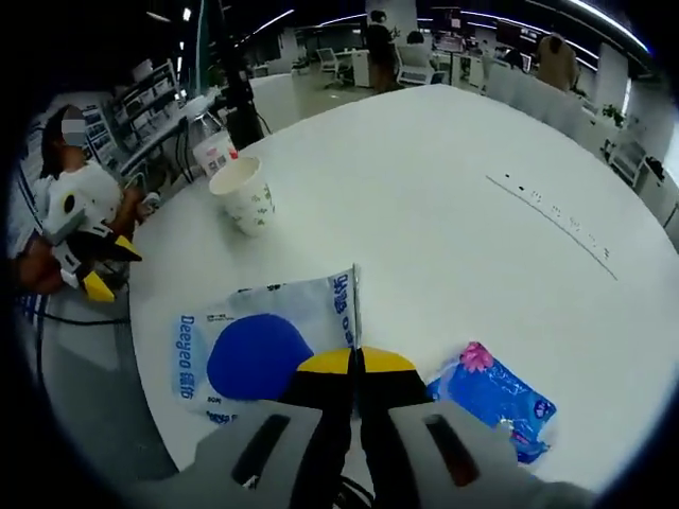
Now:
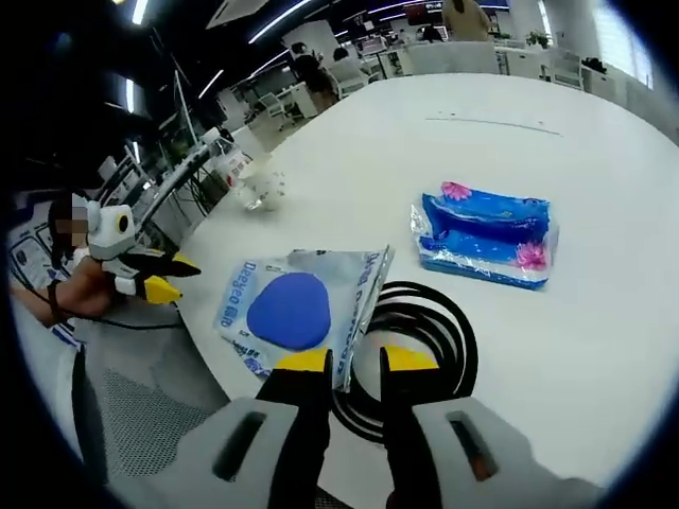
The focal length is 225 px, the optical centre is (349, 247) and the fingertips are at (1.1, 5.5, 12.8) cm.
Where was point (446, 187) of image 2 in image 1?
[469, 350]
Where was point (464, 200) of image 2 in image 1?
[476, 376]
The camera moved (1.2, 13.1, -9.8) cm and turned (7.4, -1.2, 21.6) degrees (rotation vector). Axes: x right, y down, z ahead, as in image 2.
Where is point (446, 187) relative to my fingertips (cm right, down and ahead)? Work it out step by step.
In image 1: (469, 350)
Lens distortion: too large to triangulate
Estimated depth ≈ 23.0 cm
Right of the camera ≈ 10.9 cm
Down from the camera ≈ -6.9 cm
From the fingertips = (right, down, depth) - fingertips = (10.9, -6.9, 23.0) - (1.1, 5.5, 12.8) = (9.8, -12.4, 10.2) cm
Would the fingertips close on that exact spot? no
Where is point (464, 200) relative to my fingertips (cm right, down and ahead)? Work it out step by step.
In image 1: (476, 376)
Lens distortion: too large to triangulate
Estimated depth ≈ 21.5 cm
Right of the camera ≈ 12.3 cm
Down from the camera ≈ -5.0 cm
From the fingertips = (right, down, depth) - fingertips = (12.3, -5.0, 21.5) - (1.1, 5.5, 12.8) = (11.2, -10.5, 8.7) cm
Would the fingertips close on that exact spot? no
